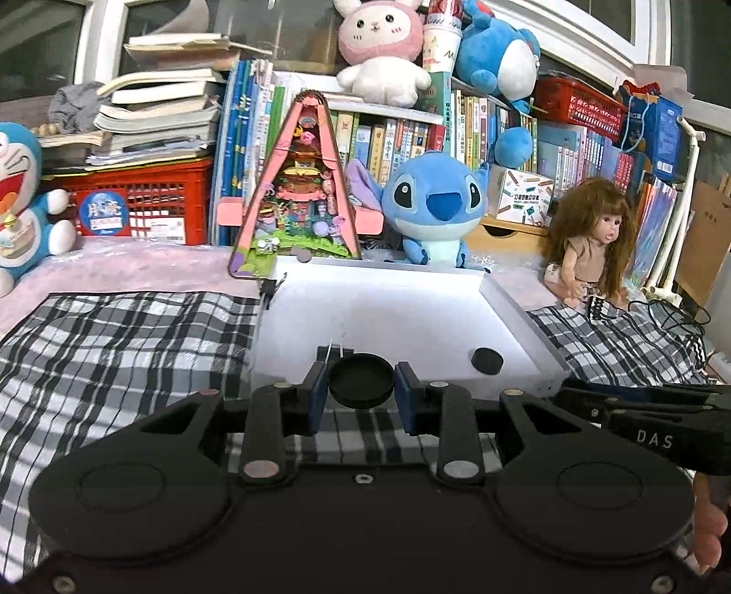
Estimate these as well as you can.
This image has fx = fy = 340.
- Check whether the distance from the camera to the surface at (394,9) is below 10 in.
1) No
2) Yes
- 1)
- how far away is the surface at (182,372) from the camera in this shot
1) 9.9 in
2) 18.6 in
- 1)
- What depth does the camera see the surface at (394,82) at?
1) 19.5 in
2) 41.9 in
3) 9.1 in
- 1)
- Determine whether the surface at (196,419) is located at a distance greater than 7 in from the camera.
1) Yes
2) No
- 2)
- What depth would a depth sensor at the camera report for the surface at (324,451)?
1) 4.3 in
2) 8.8 in
- 2)
- What's the distance from my viewpoint to the surface at (209,213)?
1) 30.3 in
2) 19.1 in
- 2)
- How far back from the lens is the surface at (402,173)?
1) 6.9 in
2) 10.9 in
3) 17.2 in
- 3)
